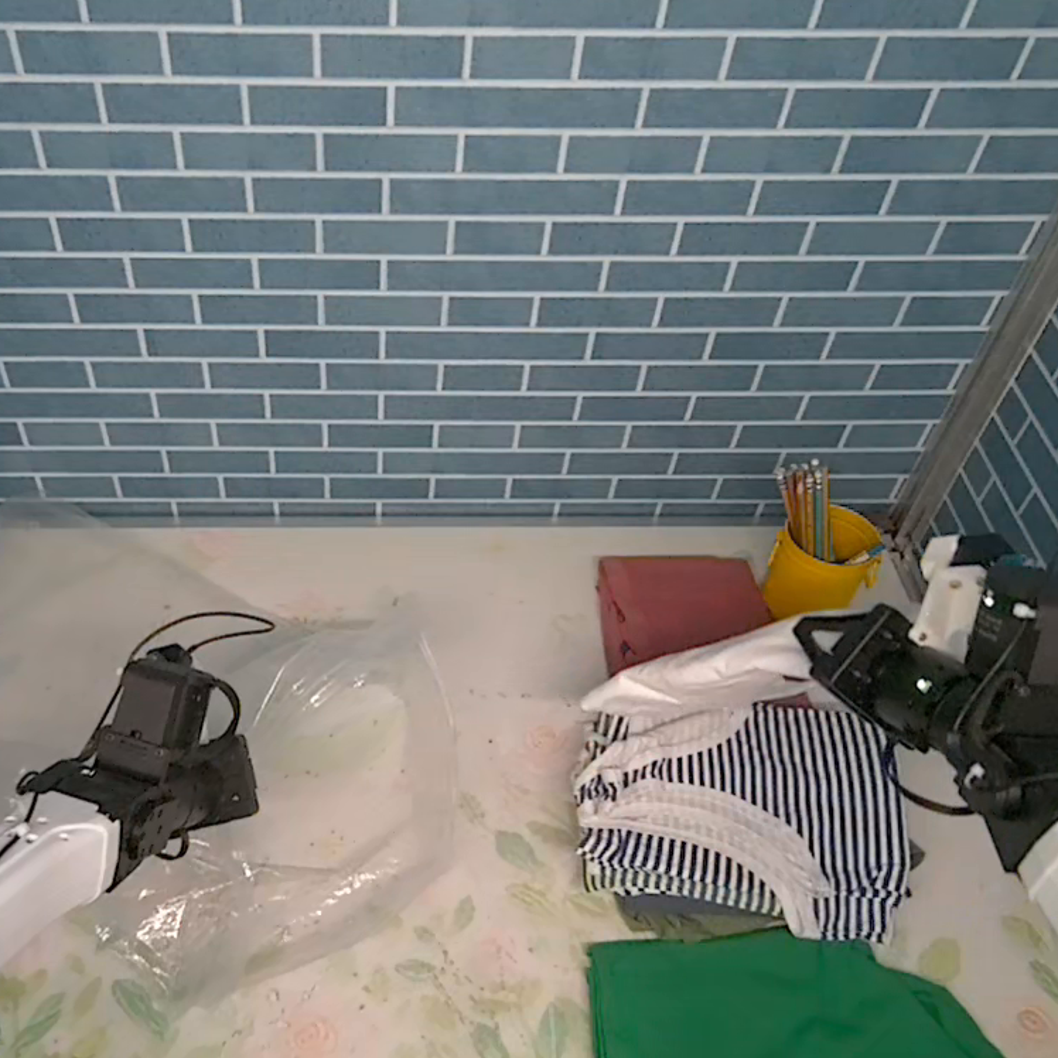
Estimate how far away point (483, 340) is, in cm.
106.7
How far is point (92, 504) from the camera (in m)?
1.224
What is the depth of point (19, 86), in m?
0.876
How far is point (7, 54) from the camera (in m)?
0.859
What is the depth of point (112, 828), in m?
0.620
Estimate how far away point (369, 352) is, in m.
1.087
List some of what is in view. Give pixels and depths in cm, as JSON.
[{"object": "bright green garment", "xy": [724, 1047], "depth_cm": 84.9}, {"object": "coloured pencils bundle", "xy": [805, 485], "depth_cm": 104.3}]
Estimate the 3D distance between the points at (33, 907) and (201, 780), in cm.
23.5
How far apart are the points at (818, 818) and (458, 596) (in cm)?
43.6
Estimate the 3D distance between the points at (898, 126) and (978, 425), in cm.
37.0
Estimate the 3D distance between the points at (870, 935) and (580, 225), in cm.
67.5
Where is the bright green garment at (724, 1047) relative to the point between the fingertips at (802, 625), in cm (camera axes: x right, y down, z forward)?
-4.0, 34.4, 5.8
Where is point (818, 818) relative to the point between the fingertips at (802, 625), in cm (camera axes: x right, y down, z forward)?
6.1, 16.8, 11.5
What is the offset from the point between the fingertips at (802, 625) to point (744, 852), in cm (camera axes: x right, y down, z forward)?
-0.8, 19.5, 10.0
